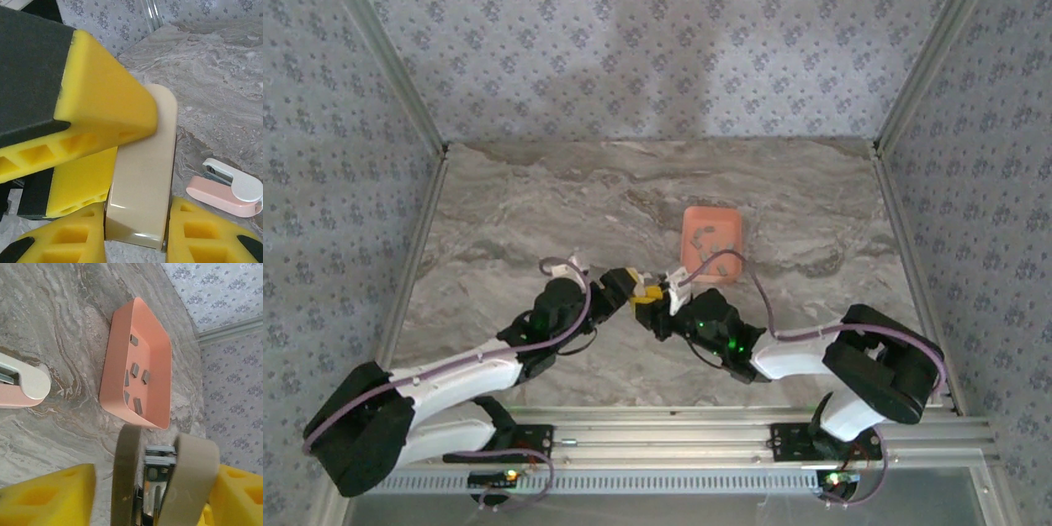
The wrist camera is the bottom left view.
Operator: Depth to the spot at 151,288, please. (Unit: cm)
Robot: 47.6 cm.
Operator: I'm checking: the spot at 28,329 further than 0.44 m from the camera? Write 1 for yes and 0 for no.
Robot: 0
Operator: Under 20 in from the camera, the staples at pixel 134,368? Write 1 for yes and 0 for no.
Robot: 1
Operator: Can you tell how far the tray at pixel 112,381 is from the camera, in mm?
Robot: Its depth is about 271 mm.
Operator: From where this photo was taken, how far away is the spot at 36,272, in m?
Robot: The depth is 0.229 m.
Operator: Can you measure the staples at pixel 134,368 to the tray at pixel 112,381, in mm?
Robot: Straight line: 92 mm.
